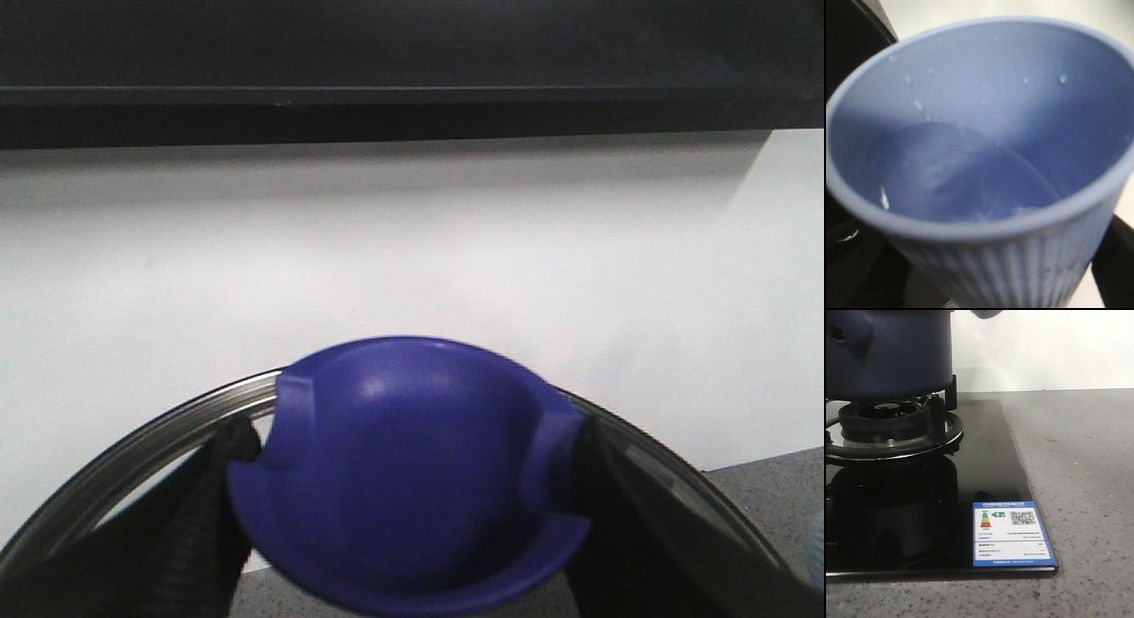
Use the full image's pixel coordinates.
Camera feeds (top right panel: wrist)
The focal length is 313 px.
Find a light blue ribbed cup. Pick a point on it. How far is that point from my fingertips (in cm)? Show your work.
Where the fingertips would meet: pixel (1007, 232), depth ≈ 11.7 cm
Light blue ribbed cup: pixel (1009, 263), depth ≈ 6.3 cm
Forward = object depth - fingertip depth = 6.3 - 11.7 = -5.4 cm
Right of the fingertips ≈ 0.0 cm
Down from the fingertips ≈ -0.9 cm
Straight-line distance = √(forward² + right² + down²) = √((-5.4)² + 0.0² + (-0.9)²) = 5.5 cm
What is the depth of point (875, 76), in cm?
9.5
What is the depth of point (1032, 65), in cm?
10.2
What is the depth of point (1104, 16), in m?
0.342
